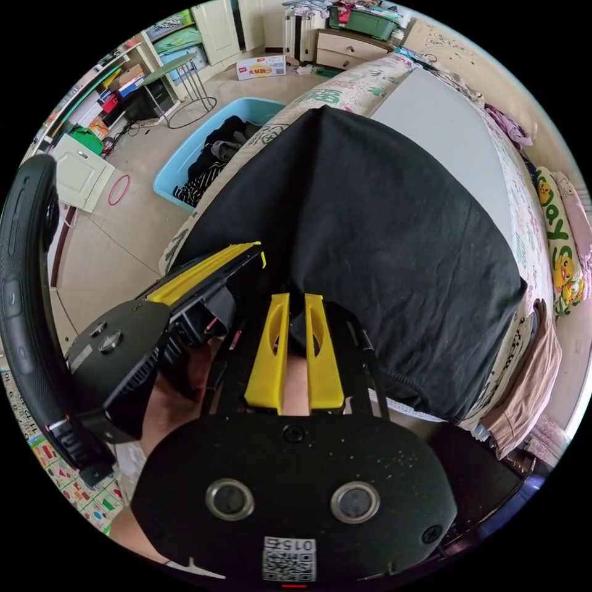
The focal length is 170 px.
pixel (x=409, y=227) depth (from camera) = 0.197 m
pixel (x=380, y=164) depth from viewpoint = 0.191 m
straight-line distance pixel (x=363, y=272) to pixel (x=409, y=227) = 0.105 m
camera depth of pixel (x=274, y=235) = 0.199 m
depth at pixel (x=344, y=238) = 0.194 m
